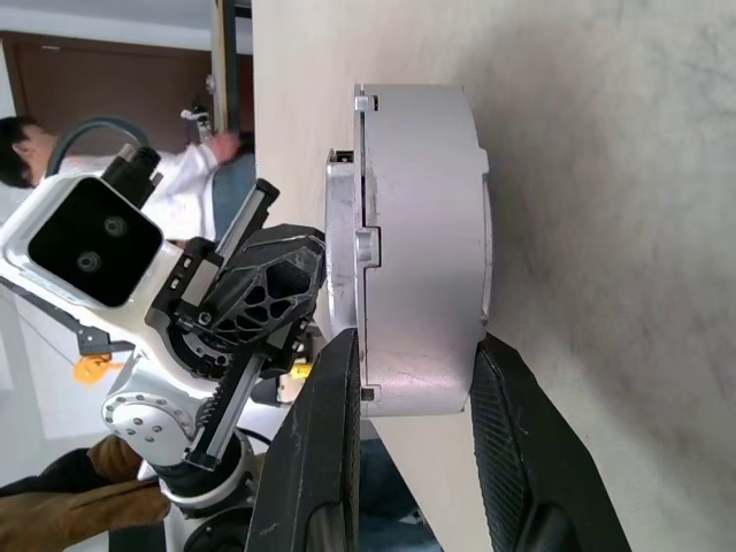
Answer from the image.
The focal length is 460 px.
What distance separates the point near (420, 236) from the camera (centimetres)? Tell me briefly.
That's 8.0cm.

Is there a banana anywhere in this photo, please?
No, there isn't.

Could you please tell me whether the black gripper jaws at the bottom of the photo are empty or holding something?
The jaws are holding a round silver-grey metal part.

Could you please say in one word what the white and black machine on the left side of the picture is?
Robot

